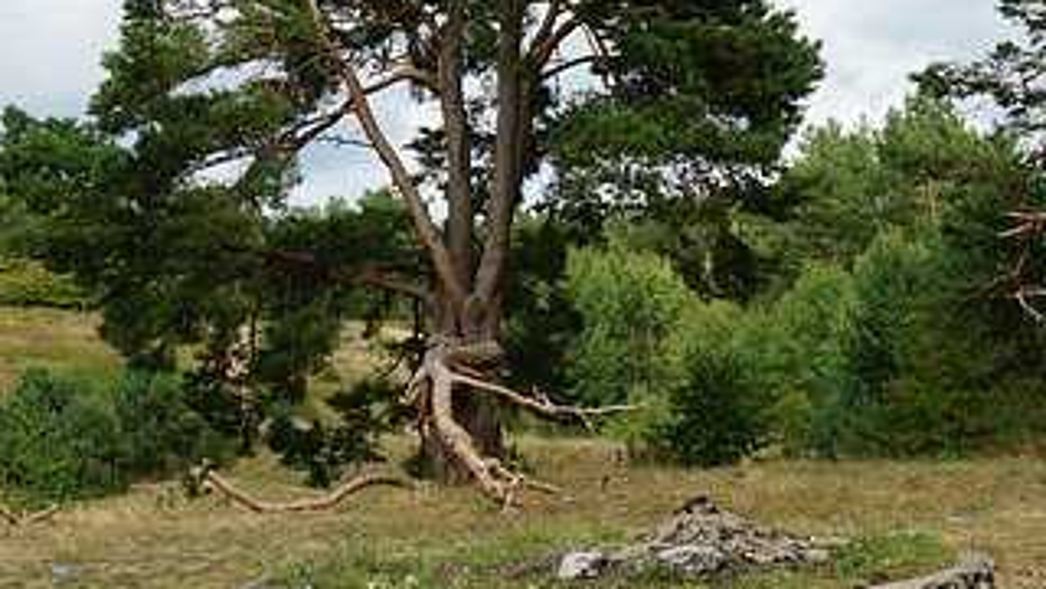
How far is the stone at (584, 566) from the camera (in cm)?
1098.4
